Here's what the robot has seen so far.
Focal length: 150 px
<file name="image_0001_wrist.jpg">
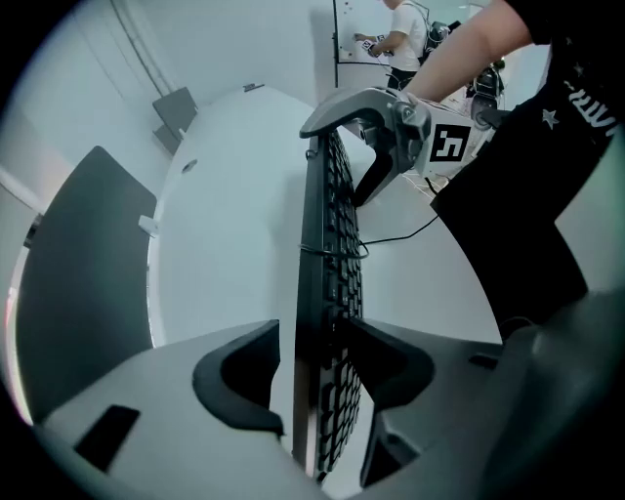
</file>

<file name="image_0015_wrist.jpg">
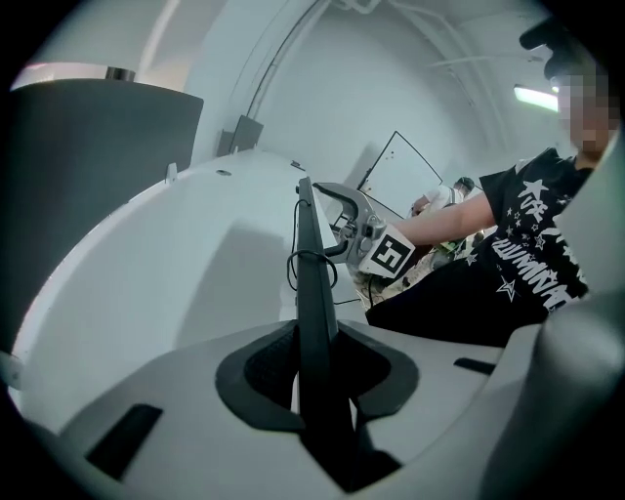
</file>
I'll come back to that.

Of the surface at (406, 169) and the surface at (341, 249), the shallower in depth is the surface at (341, 249).
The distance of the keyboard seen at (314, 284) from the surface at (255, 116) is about one hundred sixty-four centimetres.
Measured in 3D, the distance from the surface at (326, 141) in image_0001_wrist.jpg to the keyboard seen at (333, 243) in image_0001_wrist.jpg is eleven centimetres.
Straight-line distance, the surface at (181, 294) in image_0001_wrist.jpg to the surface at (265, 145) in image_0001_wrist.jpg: forty centimetres.
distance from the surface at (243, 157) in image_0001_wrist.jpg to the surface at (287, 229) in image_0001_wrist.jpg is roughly twenty-seven centimetres
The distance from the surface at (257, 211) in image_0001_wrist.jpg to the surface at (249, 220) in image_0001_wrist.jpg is two centimetres.
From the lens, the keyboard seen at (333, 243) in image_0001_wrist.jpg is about eleven centimetres away.
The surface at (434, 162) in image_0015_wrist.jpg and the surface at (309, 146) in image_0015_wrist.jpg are two hundred twenty-three centimetres apart.
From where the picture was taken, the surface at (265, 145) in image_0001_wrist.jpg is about thirty-four centimetres away.
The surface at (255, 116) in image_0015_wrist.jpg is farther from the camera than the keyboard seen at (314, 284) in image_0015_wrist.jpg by ninety-two centimetres.
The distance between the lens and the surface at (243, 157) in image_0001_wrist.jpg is thirty-three centimetres.
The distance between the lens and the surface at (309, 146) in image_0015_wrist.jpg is one hundred fifty-eight centimetres.
